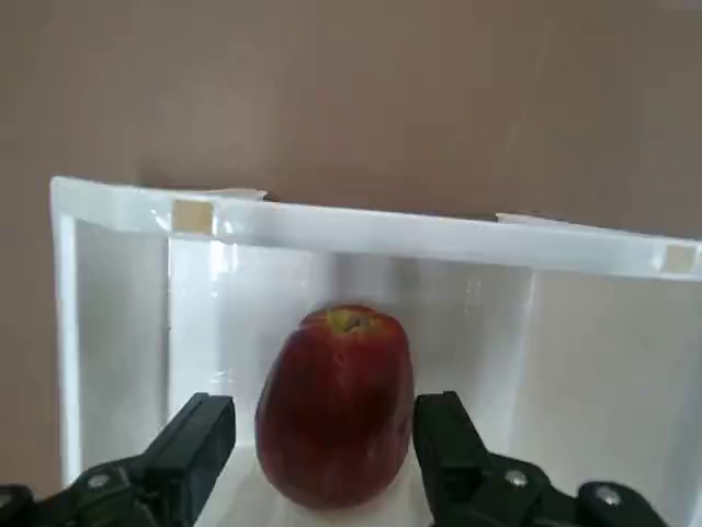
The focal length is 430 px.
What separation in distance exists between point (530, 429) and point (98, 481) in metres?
0.215

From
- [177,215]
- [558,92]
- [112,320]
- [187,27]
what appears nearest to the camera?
[177,215]

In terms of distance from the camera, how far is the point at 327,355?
0.170 metres

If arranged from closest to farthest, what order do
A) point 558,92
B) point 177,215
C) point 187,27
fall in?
point 177,215
point 187,27
point 558,92

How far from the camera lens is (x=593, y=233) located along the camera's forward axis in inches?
4.51

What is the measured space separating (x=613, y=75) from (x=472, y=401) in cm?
19.0

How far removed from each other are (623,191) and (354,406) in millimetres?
186

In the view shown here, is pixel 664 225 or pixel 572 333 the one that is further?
pixel 664 225

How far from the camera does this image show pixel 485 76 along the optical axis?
21.1 centimetres

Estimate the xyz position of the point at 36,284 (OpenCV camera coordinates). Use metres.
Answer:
(-0.158, 0.008, 0.208)

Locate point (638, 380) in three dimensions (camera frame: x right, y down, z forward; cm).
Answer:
(11.0, 4.3, 16.2)

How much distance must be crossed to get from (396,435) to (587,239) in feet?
0.367

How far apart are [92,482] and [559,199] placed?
0.230m

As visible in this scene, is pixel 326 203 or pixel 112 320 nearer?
pixel 112 320

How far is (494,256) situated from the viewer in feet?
0.371

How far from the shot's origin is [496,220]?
0.224 metres

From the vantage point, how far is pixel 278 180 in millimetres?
210

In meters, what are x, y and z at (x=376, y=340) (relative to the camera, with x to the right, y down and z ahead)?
(0.009, 0.030, 0.177)

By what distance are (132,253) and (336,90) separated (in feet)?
0.396

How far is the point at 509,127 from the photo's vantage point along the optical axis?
0.711 ft

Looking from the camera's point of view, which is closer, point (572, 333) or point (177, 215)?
point (177, 215)

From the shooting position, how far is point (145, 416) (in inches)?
8.23

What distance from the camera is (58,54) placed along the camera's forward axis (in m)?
0.191
